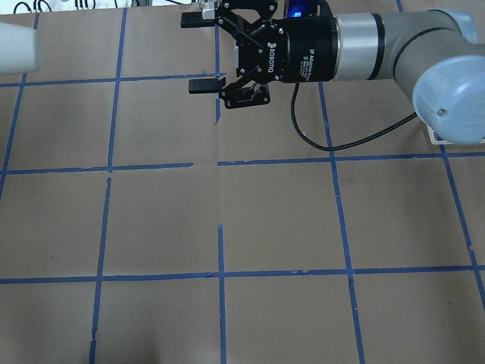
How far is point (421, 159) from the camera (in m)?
0.864
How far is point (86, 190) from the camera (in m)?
0.874
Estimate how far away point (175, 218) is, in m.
0.837
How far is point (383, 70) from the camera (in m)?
0.455
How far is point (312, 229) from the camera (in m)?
0.815
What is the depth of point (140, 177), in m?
0.878
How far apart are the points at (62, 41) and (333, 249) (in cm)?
84.1
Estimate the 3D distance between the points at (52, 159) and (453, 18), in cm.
79.0
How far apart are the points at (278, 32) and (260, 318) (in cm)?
52.2
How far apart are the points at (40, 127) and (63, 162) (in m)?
0.117
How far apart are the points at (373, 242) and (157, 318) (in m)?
0.445
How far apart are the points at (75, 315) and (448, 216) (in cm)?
75.8
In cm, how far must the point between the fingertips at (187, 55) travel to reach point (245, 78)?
7.5
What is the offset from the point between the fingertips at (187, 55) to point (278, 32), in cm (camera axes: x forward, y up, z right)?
-3.8, 1.6, 10.3
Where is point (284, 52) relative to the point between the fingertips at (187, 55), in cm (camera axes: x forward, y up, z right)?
-4.1, -0.8, 11.1
